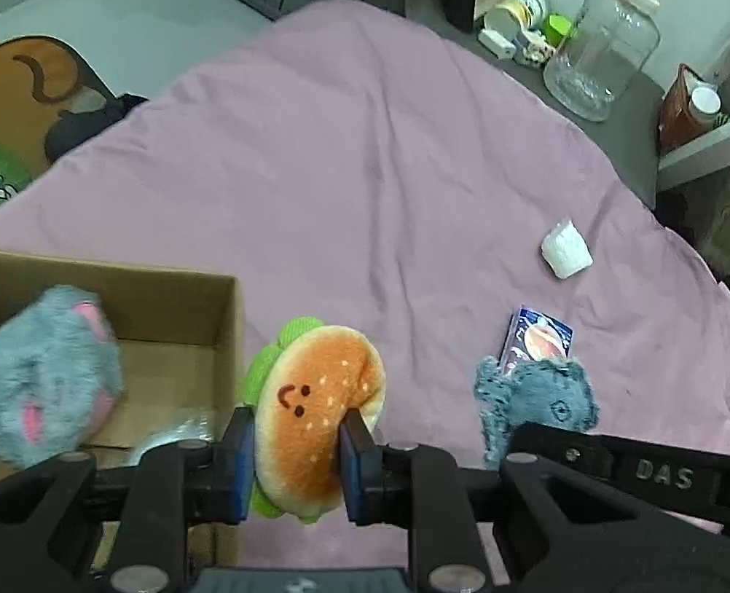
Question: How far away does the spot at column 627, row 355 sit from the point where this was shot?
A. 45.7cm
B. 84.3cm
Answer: A

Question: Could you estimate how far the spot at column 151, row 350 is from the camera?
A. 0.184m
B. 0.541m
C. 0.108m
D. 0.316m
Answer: D

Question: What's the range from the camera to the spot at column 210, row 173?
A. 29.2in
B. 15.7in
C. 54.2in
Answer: B

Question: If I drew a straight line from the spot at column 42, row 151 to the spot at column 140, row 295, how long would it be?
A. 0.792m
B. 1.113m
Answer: A

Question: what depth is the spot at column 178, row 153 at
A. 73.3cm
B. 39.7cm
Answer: B

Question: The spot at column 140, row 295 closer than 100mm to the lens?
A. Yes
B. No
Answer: B

